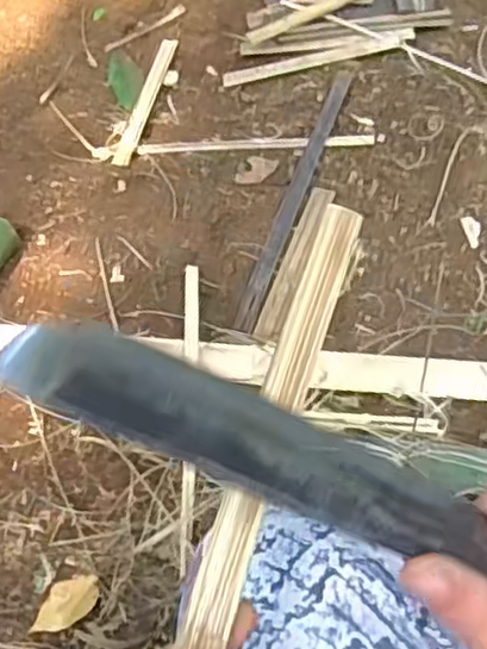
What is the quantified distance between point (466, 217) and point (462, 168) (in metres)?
0.073

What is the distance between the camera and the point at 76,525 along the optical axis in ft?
2.727

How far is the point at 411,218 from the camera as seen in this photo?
103.2 cm

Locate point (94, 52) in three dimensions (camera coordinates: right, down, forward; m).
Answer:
(-0.238, -0.436, 1.195)

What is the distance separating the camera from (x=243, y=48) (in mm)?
1139

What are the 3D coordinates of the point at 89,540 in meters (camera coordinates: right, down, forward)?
(-0.166, 0.231, 0.827)

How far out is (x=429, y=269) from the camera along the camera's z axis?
3.290 feet

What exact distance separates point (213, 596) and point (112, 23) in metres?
1.122

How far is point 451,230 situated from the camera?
1030 millimetres

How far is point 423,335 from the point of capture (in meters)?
0.952

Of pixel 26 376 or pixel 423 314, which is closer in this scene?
pixel 26 376

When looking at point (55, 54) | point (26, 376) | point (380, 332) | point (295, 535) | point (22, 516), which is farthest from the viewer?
point (55, 54)

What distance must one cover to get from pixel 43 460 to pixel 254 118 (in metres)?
0.562

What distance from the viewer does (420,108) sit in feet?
3.538

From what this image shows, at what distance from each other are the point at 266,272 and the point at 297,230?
0.072m

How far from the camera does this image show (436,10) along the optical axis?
1.176 metres

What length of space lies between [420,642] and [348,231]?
0.186 metres

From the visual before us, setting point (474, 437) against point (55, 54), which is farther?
point (55, 54)

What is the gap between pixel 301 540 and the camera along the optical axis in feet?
1.232

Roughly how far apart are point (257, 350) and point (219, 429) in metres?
0.656

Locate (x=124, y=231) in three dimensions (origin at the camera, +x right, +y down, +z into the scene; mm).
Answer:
(-160, -125, 1019)

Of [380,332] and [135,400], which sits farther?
[380,332]

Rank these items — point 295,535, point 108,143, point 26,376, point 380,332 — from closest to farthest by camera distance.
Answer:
point 26,376 < point 295,535 < point 380,332 < point 108,143
